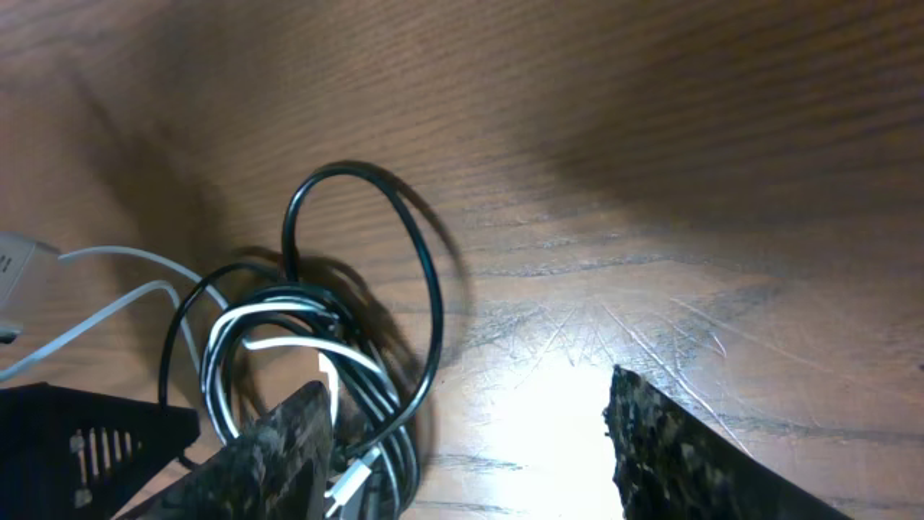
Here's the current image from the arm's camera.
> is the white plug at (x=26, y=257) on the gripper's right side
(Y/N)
N
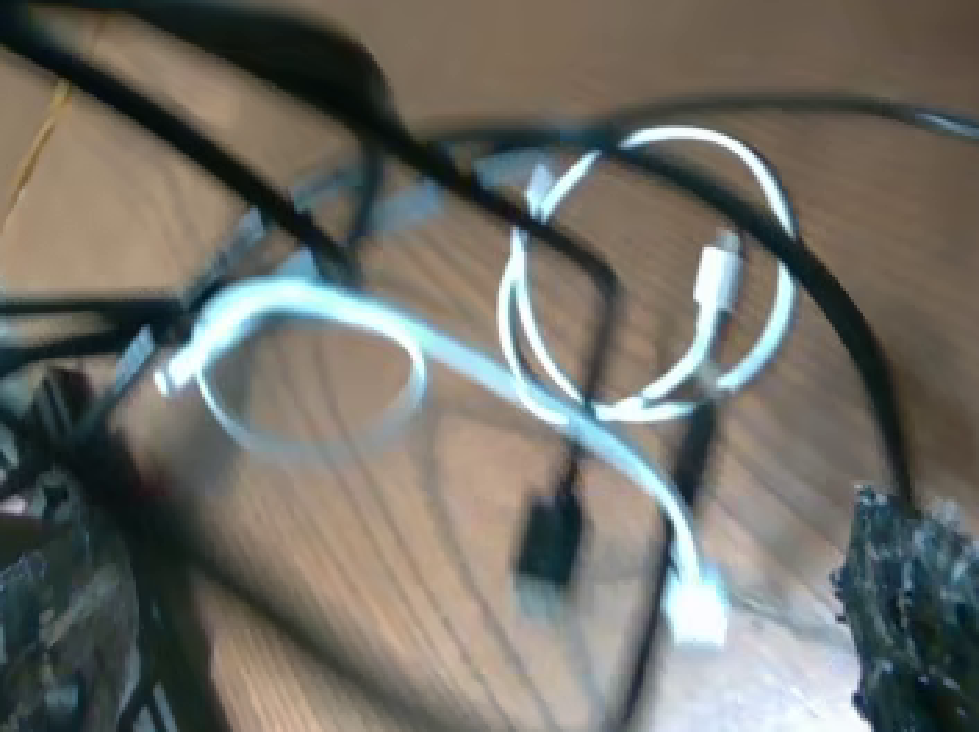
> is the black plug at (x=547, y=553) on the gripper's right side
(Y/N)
Y
